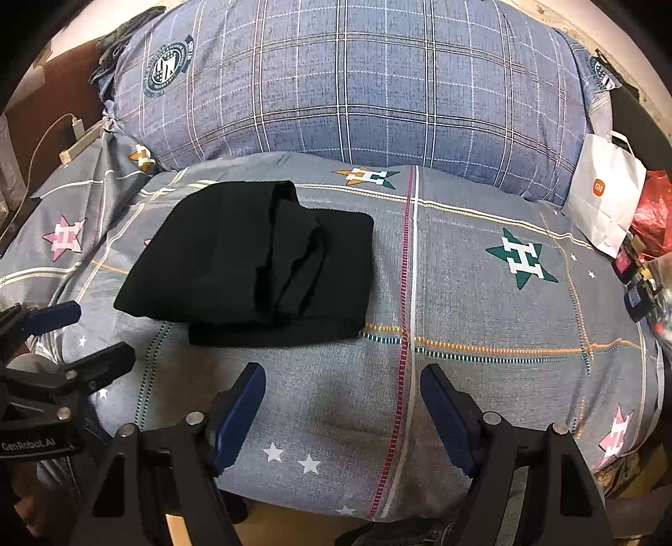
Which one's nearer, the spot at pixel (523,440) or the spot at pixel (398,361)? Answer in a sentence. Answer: The spot at pixel (523,440) is the nearer one.
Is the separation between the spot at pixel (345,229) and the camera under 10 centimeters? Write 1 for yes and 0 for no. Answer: 0
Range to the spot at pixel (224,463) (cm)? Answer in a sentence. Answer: It's roughly 6.4 centimeters from the lens.
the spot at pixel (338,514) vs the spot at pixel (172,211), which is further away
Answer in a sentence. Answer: The spot at pixel (172,211) is further away.
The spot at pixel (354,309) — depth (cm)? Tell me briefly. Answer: About 18.5 centimeters.
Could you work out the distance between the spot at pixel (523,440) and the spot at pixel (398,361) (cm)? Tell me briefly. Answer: Roughly 14.3 centimeters in a straight line.
